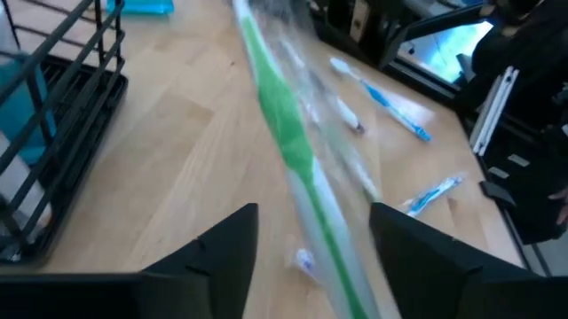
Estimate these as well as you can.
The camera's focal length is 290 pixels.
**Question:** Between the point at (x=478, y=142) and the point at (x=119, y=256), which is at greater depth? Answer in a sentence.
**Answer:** It would be the point at (x=478, y=142).

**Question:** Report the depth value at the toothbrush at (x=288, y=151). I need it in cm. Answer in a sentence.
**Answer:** I'd estimate 27.3 cm.

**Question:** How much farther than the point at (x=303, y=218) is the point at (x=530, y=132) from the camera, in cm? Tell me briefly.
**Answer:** Looks like 33.3 cm.

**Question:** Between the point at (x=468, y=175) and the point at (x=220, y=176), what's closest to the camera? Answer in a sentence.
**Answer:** I'd say the point at (x=220, y=176).

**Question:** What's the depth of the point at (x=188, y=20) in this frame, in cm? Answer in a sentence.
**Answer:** It's roughly 35.0 cm from the lens.

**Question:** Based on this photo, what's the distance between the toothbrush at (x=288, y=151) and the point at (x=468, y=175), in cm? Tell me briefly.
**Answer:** roughly 27.9 cm

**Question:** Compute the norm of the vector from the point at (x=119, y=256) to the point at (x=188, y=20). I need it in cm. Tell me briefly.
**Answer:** roughly 29.5 cm

